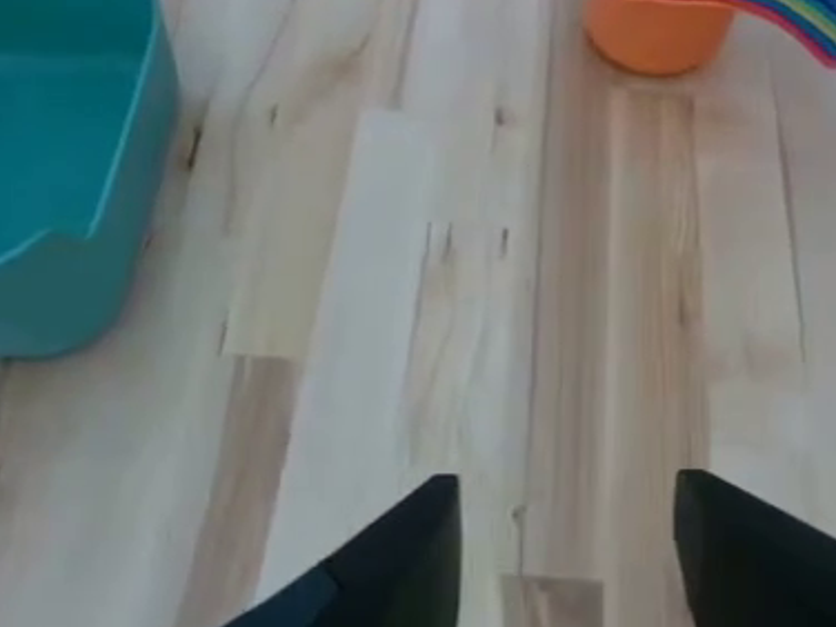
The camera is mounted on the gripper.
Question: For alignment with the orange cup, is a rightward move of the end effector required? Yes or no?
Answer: Yes

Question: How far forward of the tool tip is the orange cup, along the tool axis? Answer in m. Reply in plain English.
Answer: To be level with the orange cup, the gripper must still advance 0.305 m.

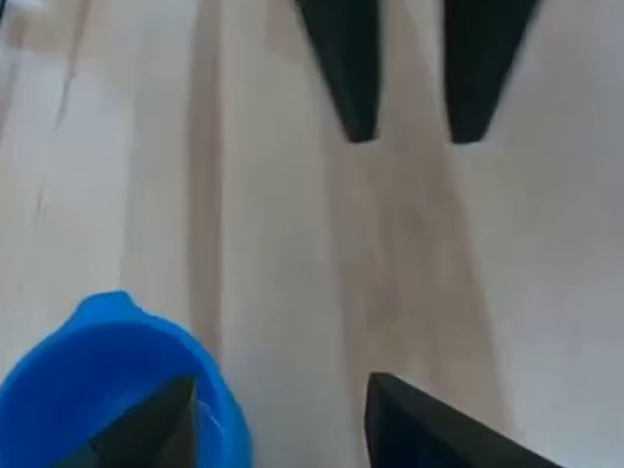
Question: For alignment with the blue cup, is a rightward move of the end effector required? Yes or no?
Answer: No

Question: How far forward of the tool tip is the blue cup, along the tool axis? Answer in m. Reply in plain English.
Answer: To be level with the blue cup, the gripper must still advance 0.056 m.

